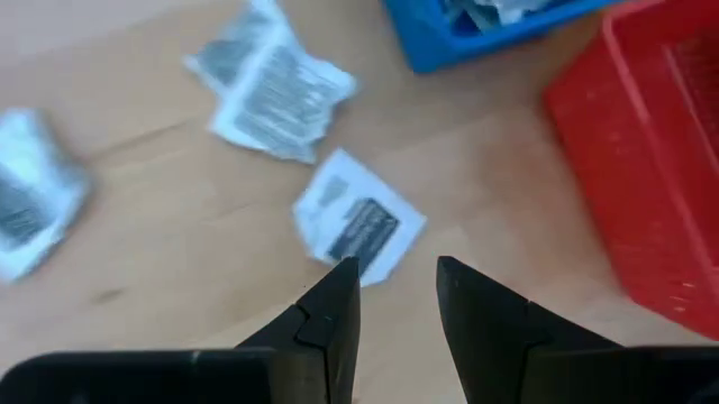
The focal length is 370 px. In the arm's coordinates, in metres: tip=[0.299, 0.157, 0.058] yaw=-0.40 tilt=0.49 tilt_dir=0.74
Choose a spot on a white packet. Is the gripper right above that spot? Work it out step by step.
White packet: at (357, 222)
Going straight down, the gripper lands at: (354, 257)
Error right in the image ≈ 0.001 m
Error up in the image ≈ 0.017 m
Image right, in the arm's axes = (cos(yaw), sin(yaw)) = (cos(-0.40), sin(-0.40)) = (0.921, -0.389)
Image up, in the arm's axes = (-sin(yaw), cos(yaw)) = (0.389, 0.921)
Move = error right · image right + error up · image up = 0.001 · (0.921, -0.389) + 0.017 · (0.389, 0.921) = (0.008, 0.015) m
New position = tip + move = (0.299, 0.157) + (0.008, 0.015) = (0.307, 0.172) m
Distance to move = √(0.008² + 0.015²) = 0.017 m
Lined up (within 0.02 m)? 0.017 < 0.02, so yes
